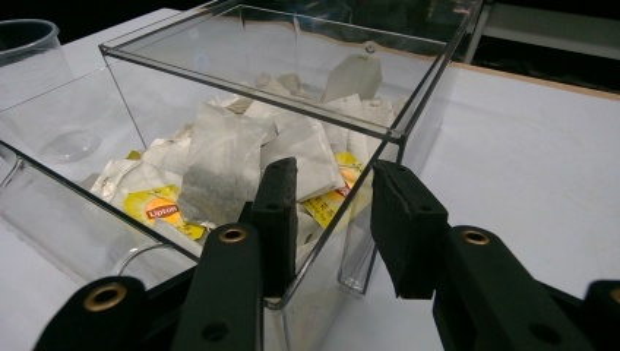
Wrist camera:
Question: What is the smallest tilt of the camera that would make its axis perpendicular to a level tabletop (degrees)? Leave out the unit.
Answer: 45

